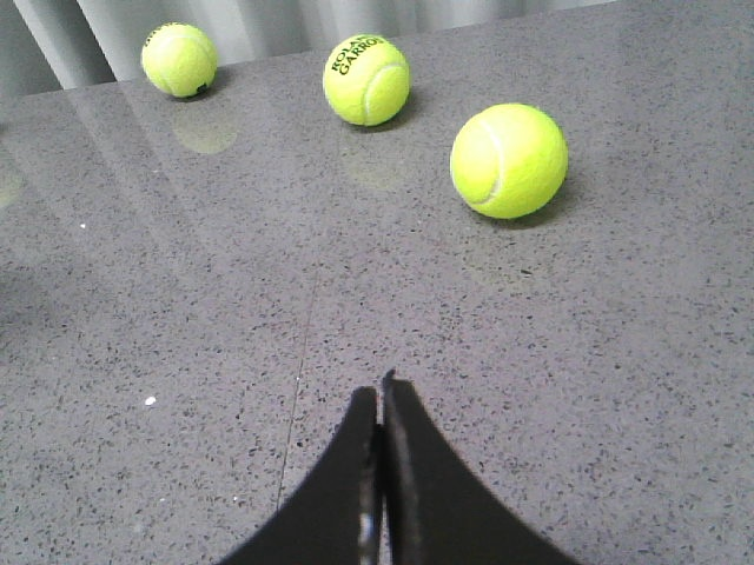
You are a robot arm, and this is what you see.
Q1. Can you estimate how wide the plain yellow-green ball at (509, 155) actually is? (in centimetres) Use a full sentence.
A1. A grasp on the plain yellow-green ball at (509, 155) requires a jaw opening of about 6.6 centimetres.

